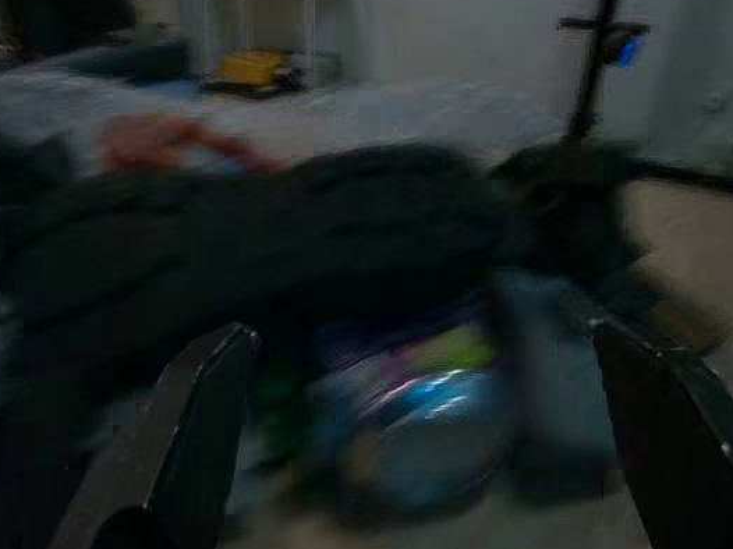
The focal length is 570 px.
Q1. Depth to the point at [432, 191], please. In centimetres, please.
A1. Roughly 24 cm from the viewpoint.

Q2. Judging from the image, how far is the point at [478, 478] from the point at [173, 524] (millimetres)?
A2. I'd say 173 mm.

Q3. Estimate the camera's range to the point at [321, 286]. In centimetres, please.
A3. Close to 21 cm.

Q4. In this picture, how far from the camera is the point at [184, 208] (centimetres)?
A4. Approximately 23 cm.

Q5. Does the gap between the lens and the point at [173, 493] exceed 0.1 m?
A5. No.

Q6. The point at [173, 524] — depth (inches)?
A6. The depth is 3 in.

